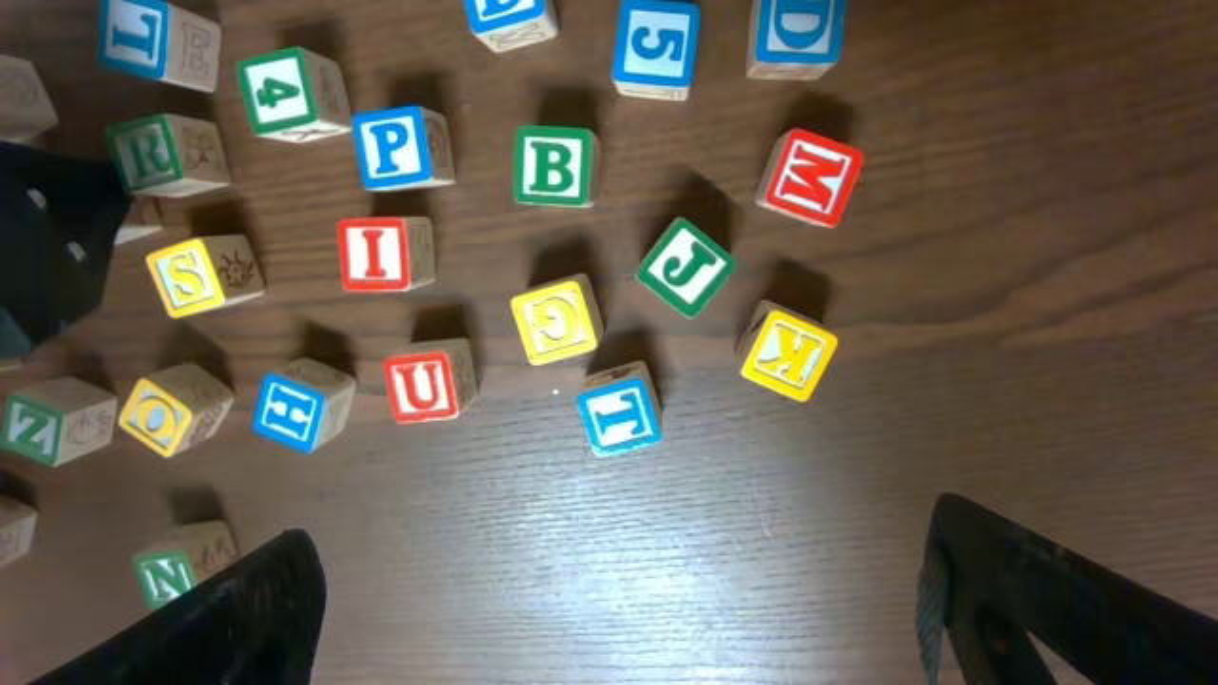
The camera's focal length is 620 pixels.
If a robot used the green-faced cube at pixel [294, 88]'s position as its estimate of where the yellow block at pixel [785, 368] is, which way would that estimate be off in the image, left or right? Left
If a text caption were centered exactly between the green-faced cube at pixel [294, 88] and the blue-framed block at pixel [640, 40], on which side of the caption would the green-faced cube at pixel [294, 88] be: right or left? Left
